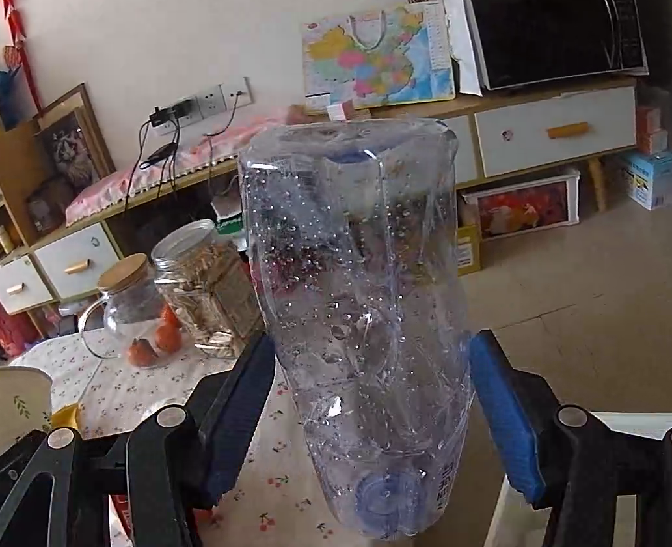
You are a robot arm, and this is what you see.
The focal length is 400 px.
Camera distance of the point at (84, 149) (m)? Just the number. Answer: 1.160
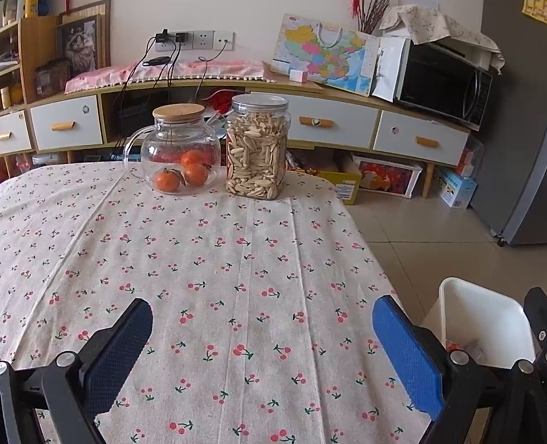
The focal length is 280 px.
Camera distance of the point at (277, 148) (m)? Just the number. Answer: 0.384
